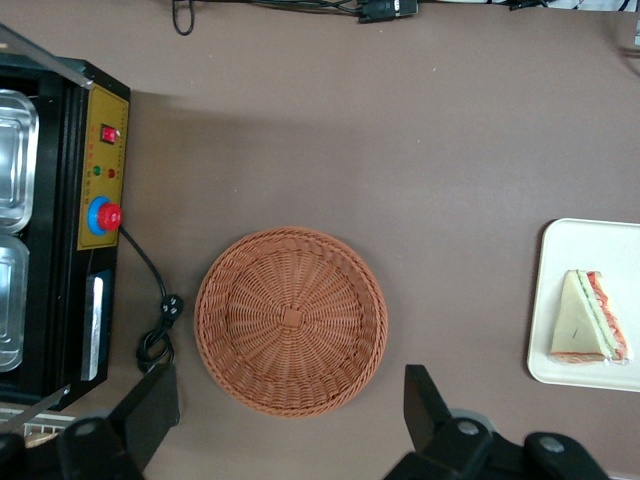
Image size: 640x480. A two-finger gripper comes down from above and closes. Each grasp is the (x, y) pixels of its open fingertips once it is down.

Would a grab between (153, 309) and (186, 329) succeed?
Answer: Yes

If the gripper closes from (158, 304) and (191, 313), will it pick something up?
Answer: Yes

